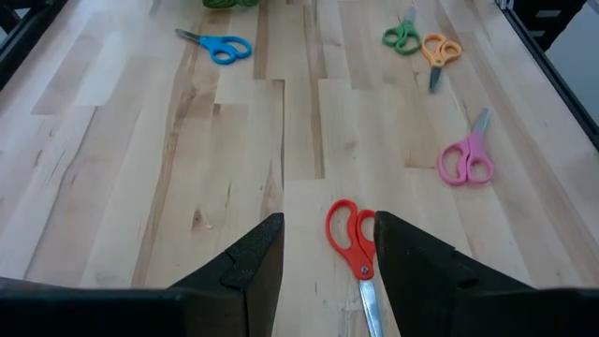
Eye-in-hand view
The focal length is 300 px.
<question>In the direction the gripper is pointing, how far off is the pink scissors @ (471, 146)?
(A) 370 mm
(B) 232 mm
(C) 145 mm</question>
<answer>(B) 232 mm</answer>
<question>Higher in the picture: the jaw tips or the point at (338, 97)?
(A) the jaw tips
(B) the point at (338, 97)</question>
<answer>(B) the point at (338, 97)</answer>
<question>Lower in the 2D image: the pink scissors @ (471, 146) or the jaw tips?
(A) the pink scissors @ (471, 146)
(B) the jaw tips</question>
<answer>(B) the jaw tips</answer>
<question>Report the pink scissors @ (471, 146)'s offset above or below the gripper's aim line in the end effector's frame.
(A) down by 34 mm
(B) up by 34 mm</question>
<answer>(A) down by 34 mm</answer>
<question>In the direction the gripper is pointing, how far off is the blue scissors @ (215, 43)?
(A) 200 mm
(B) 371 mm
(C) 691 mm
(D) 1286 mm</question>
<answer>(B) 371 mm</answer>
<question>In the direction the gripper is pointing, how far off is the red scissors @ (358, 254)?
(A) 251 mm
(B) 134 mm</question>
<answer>(B) 134 mm</answer>
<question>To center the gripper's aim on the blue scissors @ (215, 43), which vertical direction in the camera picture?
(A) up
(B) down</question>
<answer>(A) up</answer>
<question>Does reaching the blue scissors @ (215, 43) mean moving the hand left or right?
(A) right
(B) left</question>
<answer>(B) left</answer>
